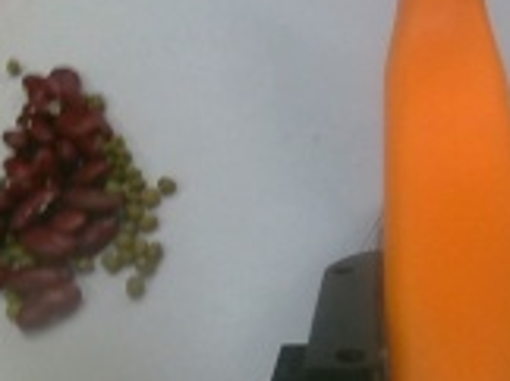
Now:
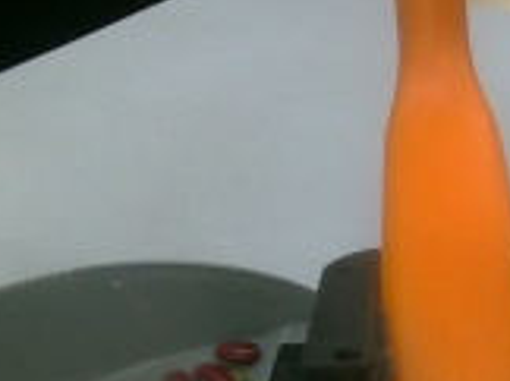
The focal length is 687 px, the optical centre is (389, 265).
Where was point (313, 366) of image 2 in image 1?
on the gripper
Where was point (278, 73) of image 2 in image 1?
out of view
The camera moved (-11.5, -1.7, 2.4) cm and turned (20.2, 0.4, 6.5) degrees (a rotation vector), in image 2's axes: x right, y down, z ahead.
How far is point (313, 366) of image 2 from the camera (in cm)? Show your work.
In image 1: it moves with the camera, so can't triangulate
Depth by eye: about 7.7 cm
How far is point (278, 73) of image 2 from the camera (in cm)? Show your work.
In image 1: out of view, so can't triangulate
Depth by eye: about 39.0 cm
